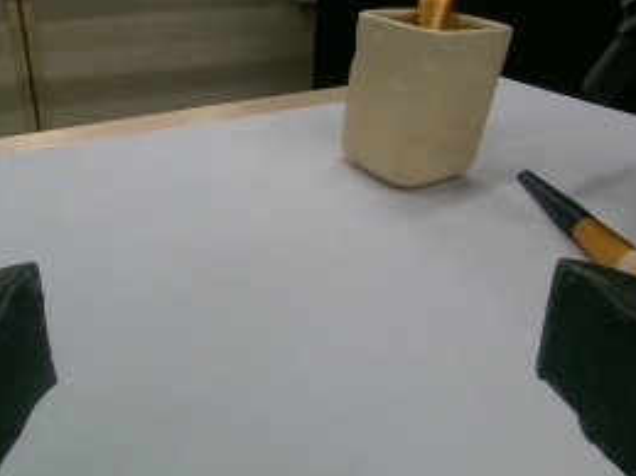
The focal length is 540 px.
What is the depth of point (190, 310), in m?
0.257
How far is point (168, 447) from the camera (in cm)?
19.1
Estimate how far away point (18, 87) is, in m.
1.397
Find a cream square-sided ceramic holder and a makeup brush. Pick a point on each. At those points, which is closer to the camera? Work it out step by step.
Cream square-sided ceramic holder: at (426, 69), depth ~ 33.1 cm
Makeup brush: at (602, 244), depth ~ 30.0 cm
Depths: 30.0 < 33.1
Closer: makeup brush
